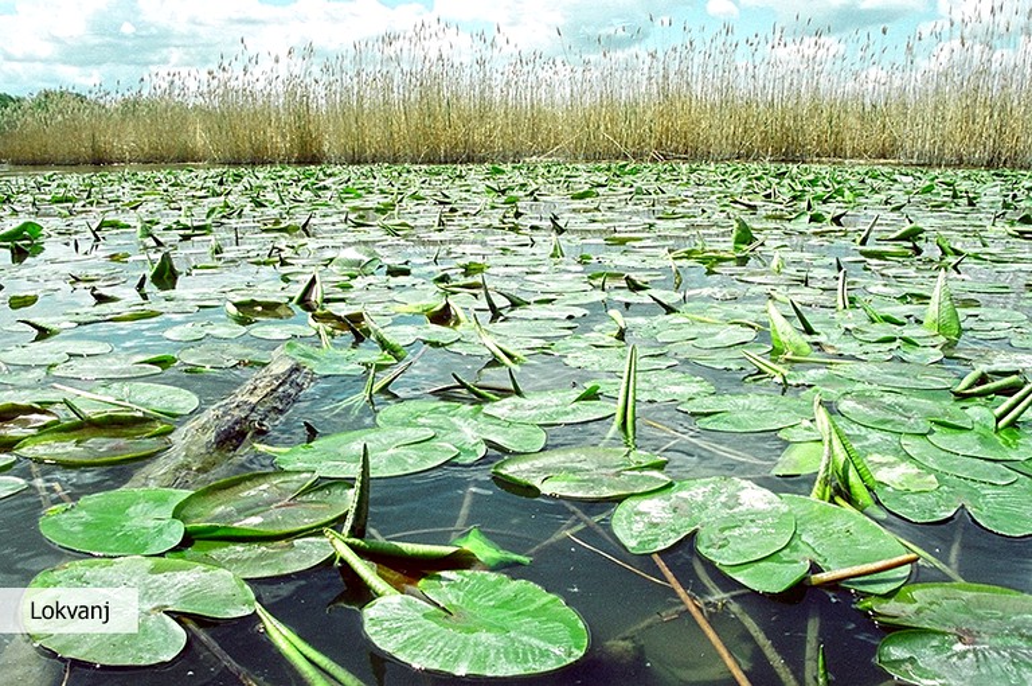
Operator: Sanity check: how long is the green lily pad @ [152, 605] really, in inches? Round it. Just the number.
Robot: 11
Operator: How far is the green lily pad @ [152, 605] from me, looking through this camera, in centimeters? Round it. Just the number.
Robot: 121
